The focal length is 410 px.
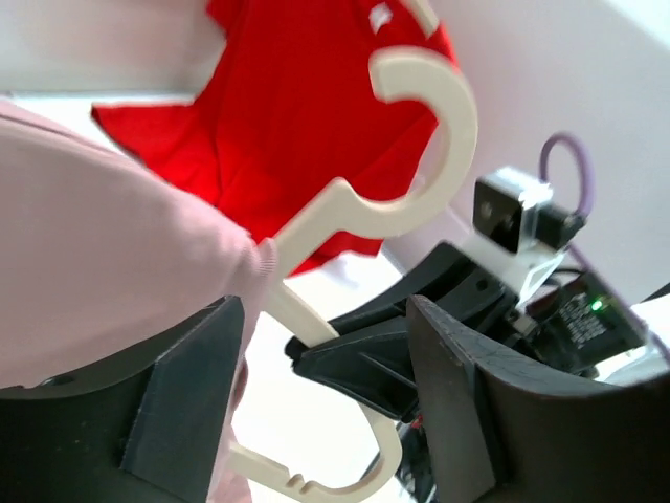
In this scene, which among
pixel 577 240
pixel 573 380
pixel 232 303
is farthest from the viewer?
pixel 577 240

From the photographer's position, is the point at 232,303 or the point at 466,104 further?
the point at 466,104

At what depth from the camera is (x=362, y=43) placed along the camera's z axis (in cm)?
58.3

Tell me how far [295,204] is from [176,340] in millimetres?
636

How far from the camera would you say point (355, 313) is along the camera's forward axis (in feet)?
0.77

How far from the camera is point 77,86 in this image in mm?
673

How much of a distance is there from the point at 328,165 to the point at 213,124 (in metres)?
0.25

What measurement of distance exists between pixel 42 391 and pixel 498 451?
0.232 ft

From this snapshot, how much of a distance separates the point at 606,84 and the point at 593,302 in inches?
19.05

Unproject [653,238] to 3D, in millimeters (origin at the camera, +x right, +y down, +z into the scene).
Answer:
(481, -29, 616)

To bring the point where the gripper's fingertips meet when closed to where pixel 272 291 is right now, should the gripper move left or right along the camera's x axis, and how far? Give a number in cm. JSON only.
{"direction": "left", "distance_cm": 2.4}

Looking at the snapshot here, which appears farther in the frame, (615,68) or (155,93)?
(155,93)

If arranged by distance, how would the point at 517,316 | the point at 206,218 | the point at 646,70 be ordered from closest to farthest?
the point at 206,218 → the point at 517,316 → the point at 646,70

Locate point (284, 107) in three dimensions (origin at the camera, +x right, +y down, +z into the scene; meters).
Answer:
(-0.092, -0.256, 0.698)

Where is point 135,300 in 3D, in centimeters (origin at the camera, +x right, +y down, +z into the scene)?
(-8.1, 1.7, 16.2)

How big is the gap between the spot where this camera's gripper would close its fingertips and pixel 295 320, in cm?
5.7

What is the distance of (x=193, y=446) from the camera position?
9.9 centimetres

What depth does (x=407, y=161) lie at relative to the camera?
574mm

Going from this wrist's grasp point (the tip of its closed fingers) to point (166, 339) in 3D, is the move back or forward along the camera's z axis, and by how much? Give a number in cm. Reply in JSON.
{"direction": "back", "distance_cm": 5.1}

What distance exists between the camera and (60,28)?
23.09 inches

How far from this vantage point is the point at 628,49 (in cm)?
56.0

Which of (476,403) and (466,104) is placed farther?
(466,104)

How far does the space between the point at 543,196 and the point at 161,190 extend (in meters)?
0.20

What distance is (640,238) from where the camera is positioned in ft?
2.06

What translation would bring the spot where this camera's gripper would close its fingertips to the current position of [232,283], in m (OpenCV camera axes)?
(-0.038, -0.005, 0.021)

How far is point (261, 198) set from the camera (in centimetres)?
71.2

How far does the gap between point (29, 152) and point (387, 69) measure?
0.13m
